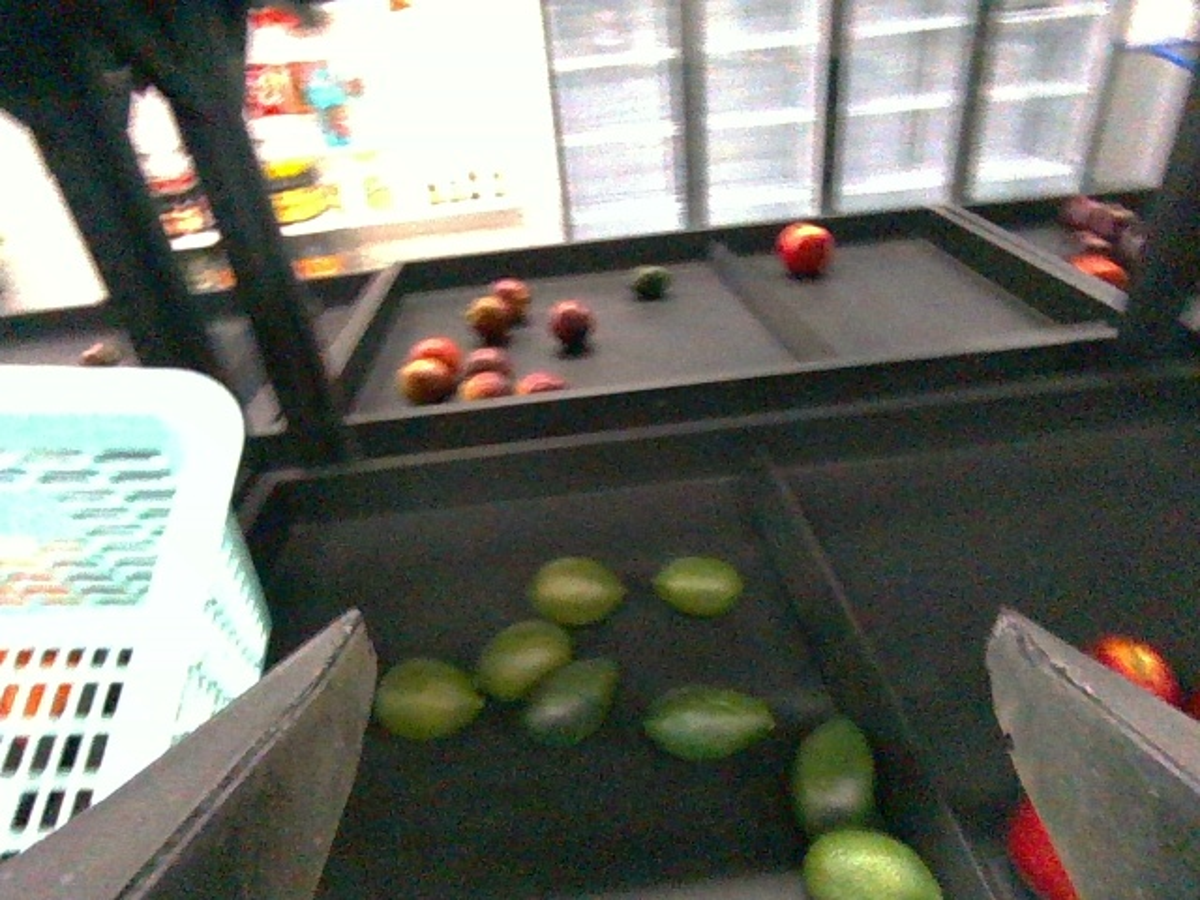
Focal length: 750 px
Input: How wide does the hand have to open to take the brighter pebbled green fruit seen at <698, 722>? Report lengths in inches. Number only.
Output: 2.0
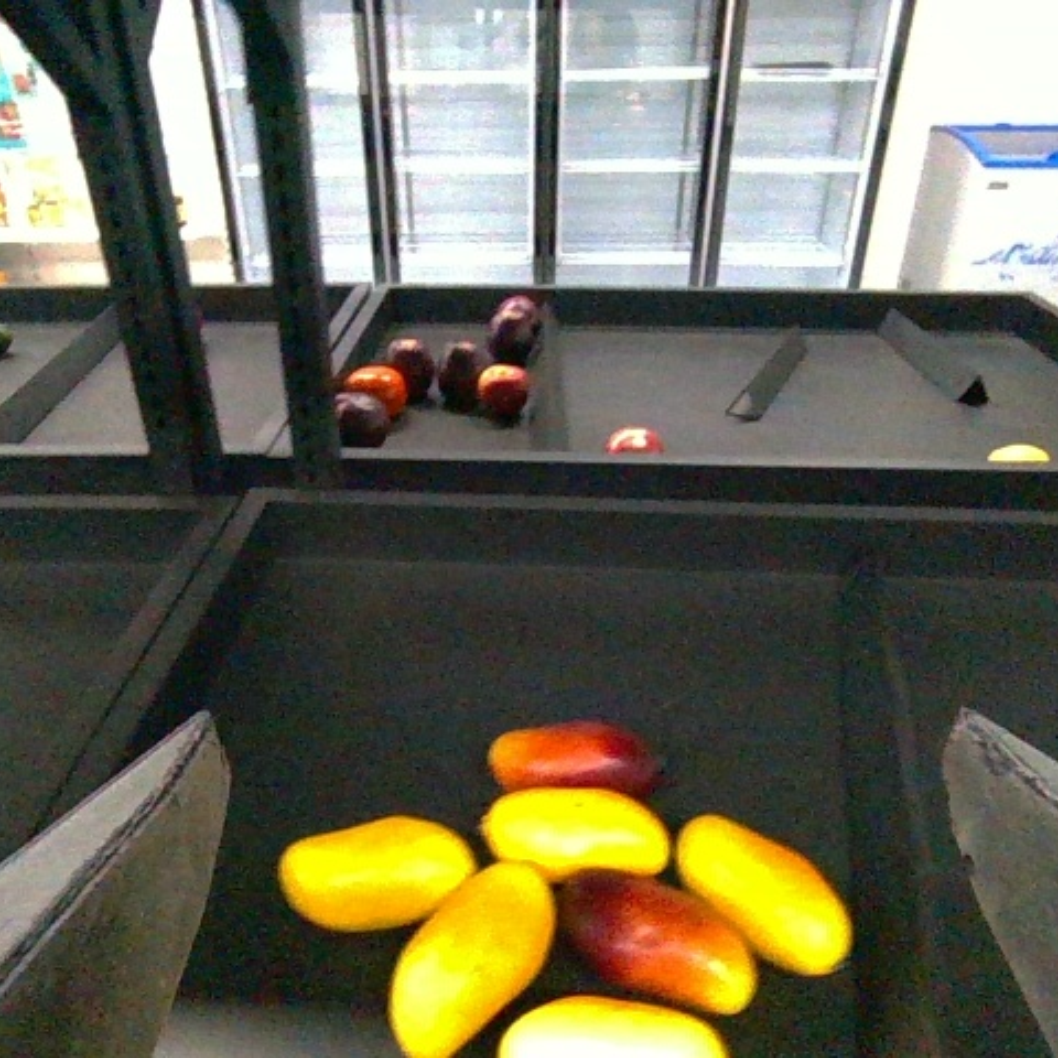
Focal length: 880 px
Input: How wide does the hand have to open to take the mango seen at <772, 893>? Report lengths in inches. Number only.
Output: 2.4
